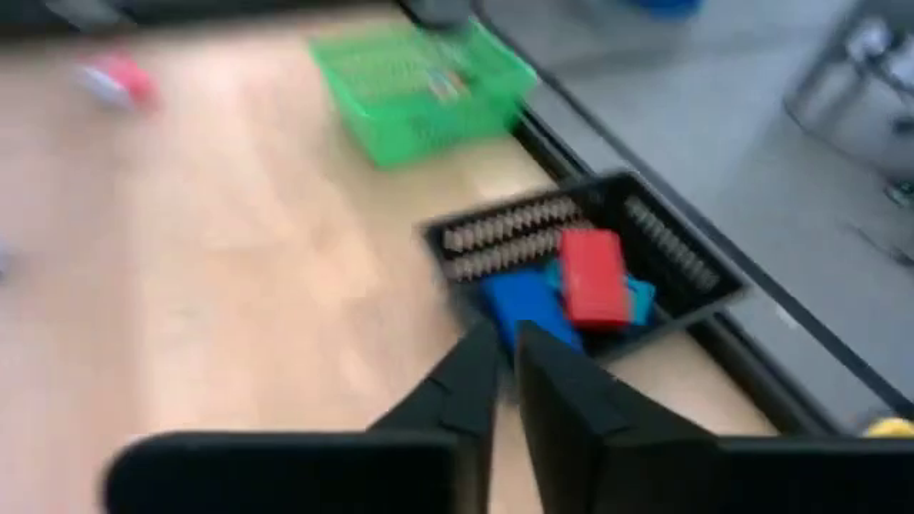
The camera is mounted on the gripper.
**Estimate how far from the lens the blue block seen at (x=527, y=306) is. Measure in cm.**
27 centimetres

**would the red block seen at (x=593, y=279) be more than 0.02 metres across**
yes

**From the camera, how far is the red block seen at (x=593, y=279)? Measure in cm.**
27 centimetres

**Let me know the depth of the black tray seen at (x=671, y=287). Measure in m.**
0.29 metres

